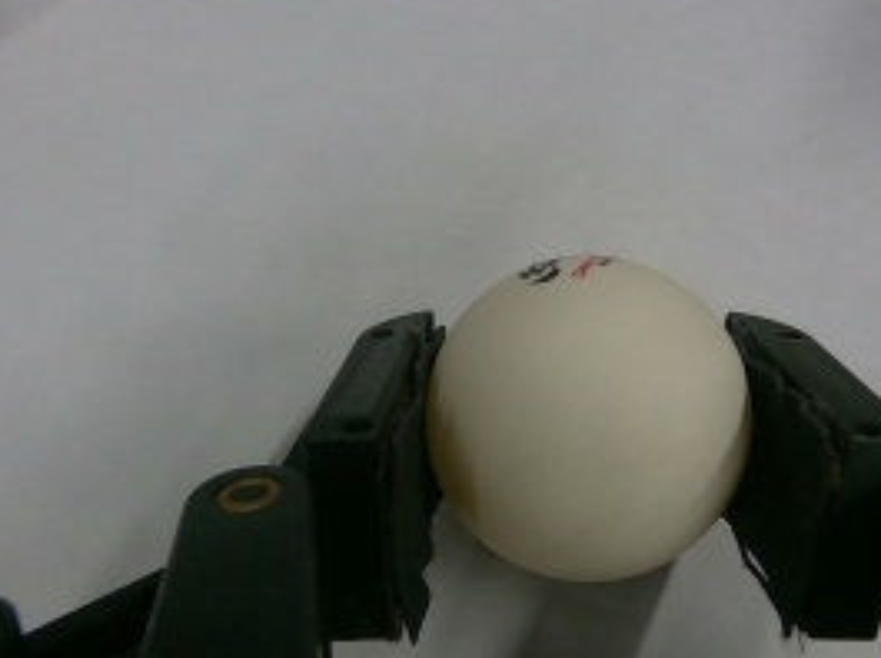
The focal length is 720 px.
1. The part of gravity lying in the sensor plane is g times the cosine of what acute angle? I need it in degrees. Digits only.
64
